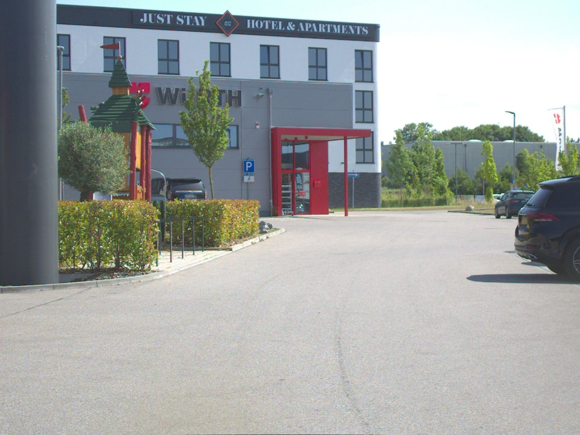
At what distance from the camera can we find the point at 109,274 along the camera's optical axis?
1986 centimetres

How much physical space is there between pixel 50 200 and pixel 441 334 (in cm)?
761

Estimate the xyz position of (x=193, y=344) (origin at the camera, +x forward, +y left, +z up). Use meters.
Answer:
(12.24, 0.95, -1.24)

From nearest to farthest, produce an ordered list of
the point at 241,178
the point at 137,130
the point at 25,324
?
the point at 25,324 < the point at 137,130 < the point at 241,178

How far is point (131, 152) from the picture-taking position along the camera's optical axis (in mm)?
27791

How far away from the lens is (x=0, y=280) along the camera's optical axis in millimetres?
18464

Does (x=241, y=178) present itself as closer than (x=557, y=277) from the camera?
No

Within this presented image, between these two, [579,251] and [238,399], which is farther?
[579,251]

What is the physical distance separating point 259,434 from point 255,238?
25434mm

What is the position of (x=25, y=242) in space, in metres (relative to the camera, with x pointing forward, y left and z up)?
(18.43, 3.93, -0.37)

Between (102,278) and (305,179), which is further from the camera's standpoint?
(305,179)

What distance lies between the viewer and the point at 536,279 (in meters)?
20.8

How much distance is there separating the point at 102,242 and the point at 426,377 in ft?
36.3

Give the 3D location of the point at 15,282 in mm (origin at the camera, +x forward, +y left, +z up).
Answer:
(18484, 4102, -970)

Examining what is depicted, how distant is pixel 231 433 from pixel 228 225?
2151 cm

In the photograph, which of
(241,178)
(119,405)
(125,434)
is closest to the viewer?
(125,434)

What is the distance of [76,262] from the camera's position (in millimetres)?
21578

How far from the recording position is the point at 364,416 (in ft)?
28.0

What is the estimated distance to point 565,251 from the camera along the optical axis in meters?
20.4

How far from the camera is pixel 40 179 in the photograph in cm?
1854

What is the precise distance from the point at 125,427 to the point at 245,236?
2365 centimetres

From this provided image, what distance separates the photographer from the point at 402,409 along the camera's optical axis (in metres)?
8.83

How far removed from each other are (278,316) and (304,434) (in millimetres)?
6809
